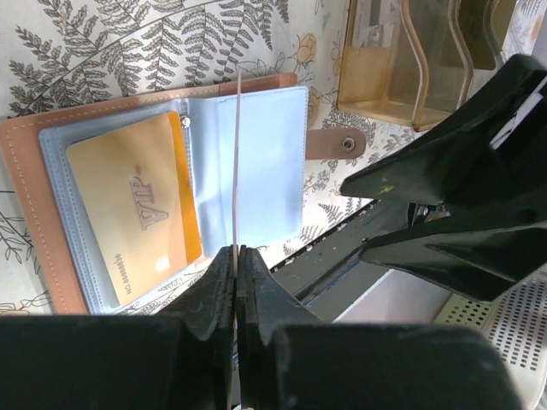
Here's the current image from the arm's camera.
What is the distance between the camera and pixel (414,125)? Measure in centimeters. I'd estimate 26 centimeters.
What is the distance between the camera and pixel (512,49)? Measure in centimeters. Roughly 34 centimeters from the viewpoint.
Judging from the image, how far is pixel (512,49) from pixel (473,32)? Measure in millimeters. 37 millimeters
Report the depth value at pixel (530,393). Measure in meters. Close to 0.64 meters.
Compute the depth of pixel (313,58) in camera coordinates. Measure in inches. I'd estimate 10 inches.
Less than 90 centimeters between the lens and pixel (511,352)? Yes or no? yes
